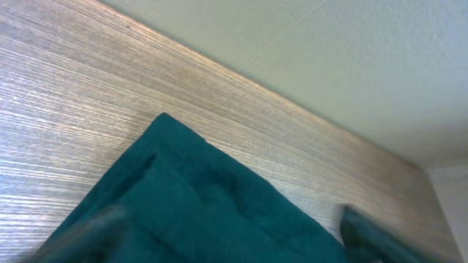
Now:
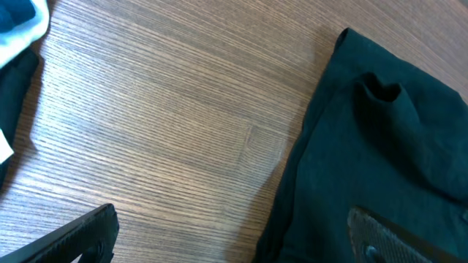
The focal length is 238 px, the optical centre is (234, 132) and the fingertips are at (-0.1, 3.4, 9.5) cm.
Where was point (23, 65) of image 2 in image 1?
out of view
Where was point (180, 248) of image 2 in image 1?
out of view
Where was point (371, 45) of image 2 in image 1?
[181, 127]
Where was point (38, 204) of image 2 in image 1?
out of view
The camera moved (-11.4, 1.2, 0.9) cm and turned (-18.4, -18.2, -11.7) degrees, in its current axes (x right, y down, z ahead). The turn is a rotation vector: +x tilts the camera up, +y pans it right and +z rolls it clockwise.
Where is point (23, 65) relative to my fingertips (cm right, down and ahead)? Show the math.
In image 1: out of view, so can't triangulate
Depth by eye ≈ 14.6 cm
Right of the camera ≈ -13.2 cm
Down from the camera ≈ -4.2 cm
From the fingertips = (right, down, depth) - fingertips = (-13.2, -4.2, 14.6) - (-0.1, 3.4, 9.5) = (-13.1, -7.6, 5.1) cm
Would closing now pinch that exact spot? no
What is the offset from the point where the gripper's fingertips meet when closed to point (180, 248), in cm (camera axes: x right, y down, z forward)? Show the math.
In image 1: out of view, so can't triangulate
Depth by eye ≈ 18.6 cm
Right of the camera = (x - centre x) × depth / focal length = (180 - 234) × 18.6 / 238 = -4.2 cm
Down from the camera = (y - centre y) × depth / focal length = (248 - 132) × 18.6 / 238 = 9.1 cm
From the fingertips = (right, down, depth) - fingertips = (-4.2, 9.1, 18.6) - (-0.1, 3.4, 9.5) = (-4.1, 5.7, 9.1) cm
Would closing now pinch that exact spot? no
